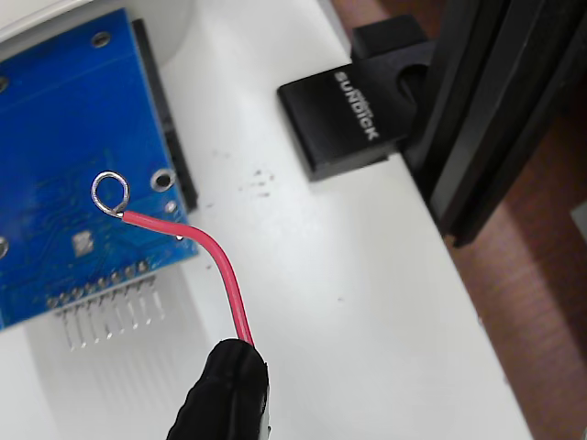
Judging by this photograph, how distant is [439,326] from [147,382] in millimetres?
136

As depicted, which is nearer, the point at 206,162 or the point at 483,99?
the point at 483,99

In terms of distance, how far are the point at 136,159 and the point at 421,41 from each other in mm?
192

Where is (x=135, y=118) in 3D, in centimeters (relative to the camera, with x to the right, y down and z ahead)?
(-6.8, -4.0, 23.6)

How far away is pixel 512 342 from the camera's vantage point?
542 mm

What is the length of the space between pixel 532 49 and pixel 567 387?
43.3 centimetres

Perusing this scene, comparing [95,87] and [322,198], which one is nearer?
[95,87]

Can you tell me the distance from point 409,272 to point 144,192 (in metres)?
0.131

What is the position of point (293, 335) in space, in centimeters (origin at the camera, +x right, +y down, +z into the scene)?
(-0.7, 5.0, 28.0)

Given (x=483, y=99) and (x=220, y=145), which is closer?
(x=483, y=99)

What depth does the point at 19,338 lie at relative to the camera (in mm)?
274

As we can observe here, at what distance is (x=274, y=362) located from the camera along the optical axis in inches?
10.82

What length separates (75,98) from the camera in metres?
0.240

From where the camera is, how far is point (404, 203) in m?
0.306

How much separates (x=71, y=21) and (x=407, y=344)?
0.710 feet

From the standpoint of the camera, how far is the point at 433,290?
0.948 feet

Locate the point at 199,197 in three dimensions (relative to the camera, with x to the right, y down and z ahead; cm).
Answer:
(-5.4, -1.2, 30.5)

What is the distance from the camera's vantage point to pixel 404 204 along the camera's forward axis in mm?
305

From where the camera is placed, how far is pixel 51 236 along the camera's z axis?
21.5 centimetres

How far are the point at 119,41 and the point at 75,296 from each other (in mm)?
117

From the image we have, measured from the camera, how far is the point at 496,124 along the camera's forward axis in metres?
0.224
